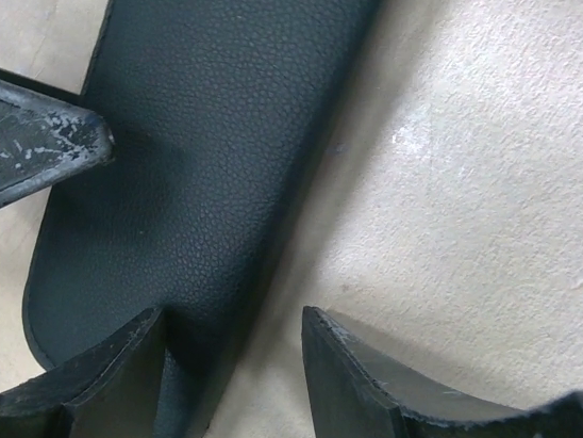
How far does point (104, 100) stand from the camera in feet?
0.53

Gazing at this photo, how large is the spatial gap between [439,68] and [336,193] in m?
0.05

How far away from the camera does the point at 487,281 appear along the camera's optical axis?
131mm

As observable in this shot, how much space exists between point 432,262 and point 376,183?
1.13 inches

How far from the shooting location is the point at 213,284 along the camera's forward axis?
141mm

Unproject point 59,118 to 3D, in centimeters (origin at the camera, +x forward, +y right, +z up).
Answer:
(11.3, -5.9, 2.6)

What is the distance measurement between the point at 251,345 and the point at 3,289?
0.16 metres

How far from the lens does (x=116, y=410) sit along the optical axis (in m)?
0.08

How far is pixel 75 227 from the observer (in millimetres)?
164

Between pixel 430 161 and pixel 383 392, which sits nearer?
pixel 383 392

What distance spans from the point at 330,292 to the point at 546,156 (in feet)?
0.23

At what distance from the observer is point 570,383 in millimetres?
122

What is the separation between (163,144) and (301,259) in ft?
0.20

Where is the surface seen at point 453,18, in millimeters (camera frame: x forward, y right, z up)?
(136, 45, 56)

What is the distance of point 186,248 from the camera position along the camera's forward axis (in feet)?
0.47

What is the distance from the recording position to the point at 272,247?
14.1cm

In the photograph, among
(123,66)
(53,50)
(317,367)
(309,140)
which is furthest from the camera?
(53,50)

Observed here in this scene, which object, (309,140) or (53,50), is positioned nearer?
(309,140)

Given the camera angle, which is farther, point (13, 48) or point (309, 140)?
point (13, 48)

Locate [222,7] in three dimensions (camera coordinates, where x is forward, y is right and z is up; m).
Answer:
(0.142, -0.021, 0.064)

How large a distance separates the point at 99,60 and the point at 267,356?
0.12 m

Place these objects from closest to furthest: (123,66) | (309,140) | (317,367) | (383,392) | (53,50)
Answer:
(383,392) < (317,367) < (309,140) < (123,66) < (53,50)

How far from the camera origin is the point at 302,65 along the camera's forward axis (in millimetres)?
135
